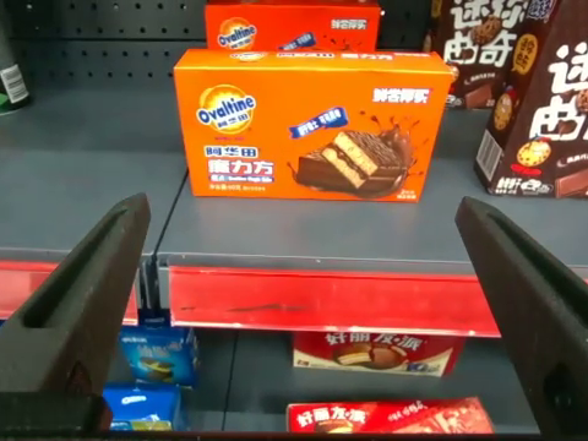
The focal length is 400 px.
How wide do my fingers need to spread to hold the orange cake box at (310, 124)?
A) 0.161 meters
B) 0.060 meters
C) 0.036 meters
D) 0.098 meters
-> D) 0.098 meters
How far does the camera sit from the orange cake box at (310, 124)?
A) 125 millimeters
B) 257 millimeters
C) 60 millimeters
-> B) 257 millimeters
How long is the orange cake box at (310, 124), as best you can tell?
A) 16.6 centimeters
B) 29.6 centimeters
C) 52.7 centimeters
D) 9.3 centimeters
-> A) 16.6 centimeters
